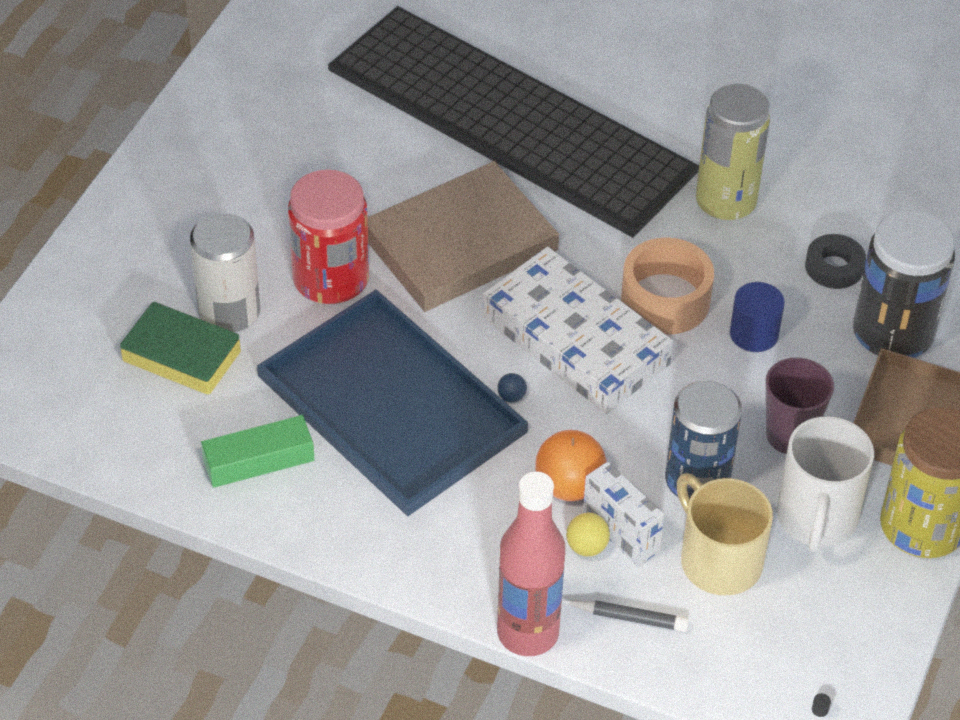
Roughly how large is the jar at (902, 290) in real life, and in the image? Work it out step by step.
Actual size ≈ 15.0 cm
Opposite edges: (887, 349), (922, 212)
Size in pixels = √((922 − 887)² + (349 − 212)²) = 141 px
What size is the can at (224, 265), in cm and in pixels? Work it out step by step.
Actual size ≈ 12.8 cm
Opposite edges: (220, 214), (230, 330)
Size in pixels = √((230 − 220)² + (330 − 214)²) = 116 px
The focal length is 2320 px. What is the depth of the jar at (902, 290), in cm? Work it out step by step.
Distance from the camera = focal length × actual size / size in pixels = 2320 × 15.0 / 141 = 246.8 cm
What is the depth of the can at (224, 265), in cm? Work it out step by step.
Distance from the camera = focal length × actual size / size in pixels = 2320 × 12.8 / 116 = 256.0 cm
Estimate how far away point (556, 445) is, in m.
2.286
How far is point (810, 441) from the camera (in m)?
2.285
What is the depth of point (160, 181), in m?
2.597
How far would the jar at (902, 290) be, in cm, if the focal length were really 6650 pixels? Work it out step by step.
Distance from the camera = focal length × actual size / size in pixels = 6650 × 15.0 / 141 = 707.4 cm
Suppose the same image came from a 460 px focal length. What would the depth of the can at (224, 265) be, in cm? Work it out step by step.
Distance from the camera = focal length × actual size / size in pixels = 460 × 12.8 / 116 = 50.8 cm
